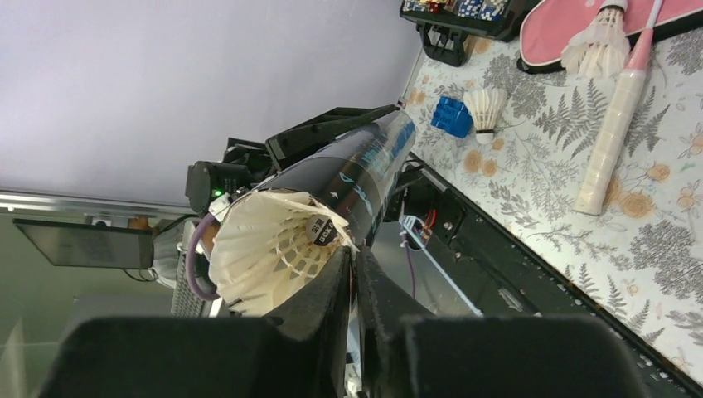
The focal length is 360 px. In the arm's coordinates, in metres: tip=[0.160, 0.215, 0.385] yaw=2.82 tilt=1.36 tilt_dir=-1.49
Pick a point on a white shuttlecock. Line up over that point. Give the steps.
White shuttlecock: pixel (593, 54)
Going straight down, the gripper lands at: (352, 247)
Gap right in the picture ≈ -0.045 m (as if seen from straight overhead; perspective puts the point's pixel right of the landing spot)
Gap up in the picture ≈ 0.234 m
Picture right, in the arm's axes = (cos(yaw), sin(yaw)) = (cos(2.82), sin(2.82)) = (-0.949, 0.316)
Picture up, in the arm's axes = (-sin(yaw), cos(yaw)) = (-0.316, -0.949)
Move = gap right × picture right + gap up × picture up = -0.045 × (-0.949, 0.316) + 0.234 × (-0.316, -0.949) = (-0.031, -0.236) m
New position = tip + move = (0.160, 0.215) + (-0.031, -0.236) = (0.129, -0.021) m
Distance to move = √((-0.031)² + (-0.236)²) = 0.238 m
Already lined up (within 0.02 m)? 0.238 ≥ 0.02, so no
